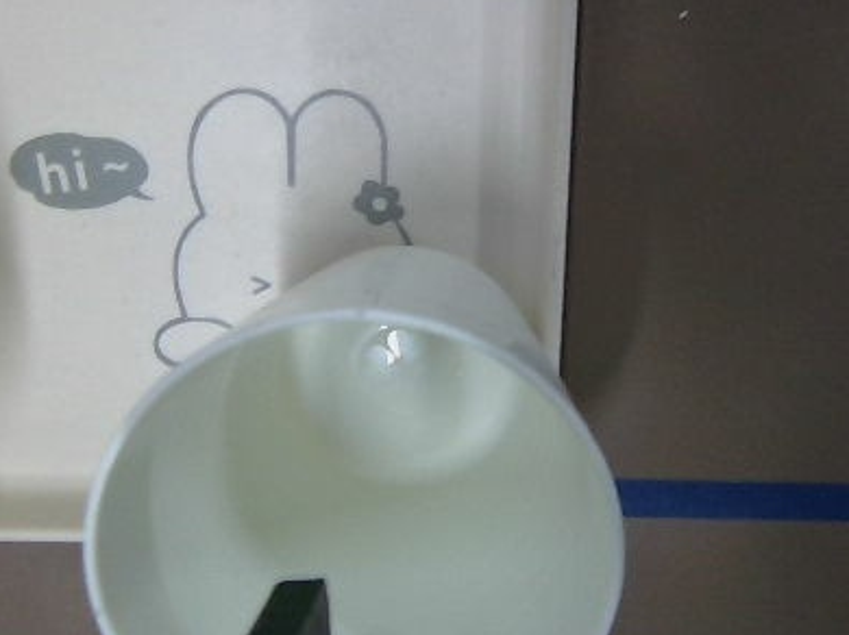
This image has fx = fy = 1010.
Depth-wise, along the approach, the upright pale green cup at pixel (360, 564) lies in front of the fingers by 3.8 centimetres.
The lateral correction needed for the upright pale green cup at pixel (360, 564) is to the left.
